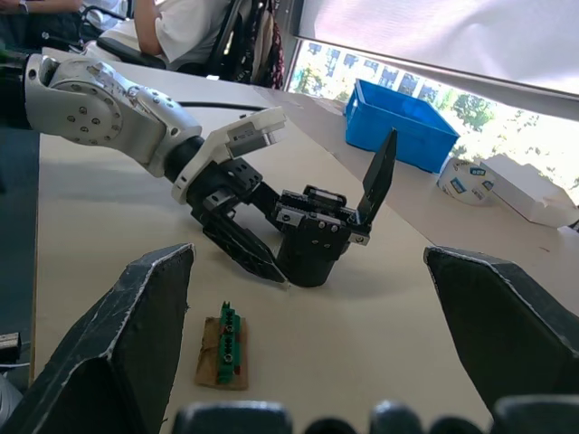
Question: Please report the distance between the lens and the spot at pixel 274,344. Roughly is fine.
Answer: 9 inches

Question: How far are the seated person at 191,28 and the spot at pixel 274,344 from each other? Roughly is fine.
Answer: 46 inches

Question: Depth of the spot at pixel 312,253 from the viewer? Roughly is fine.
Answer: 10 inches

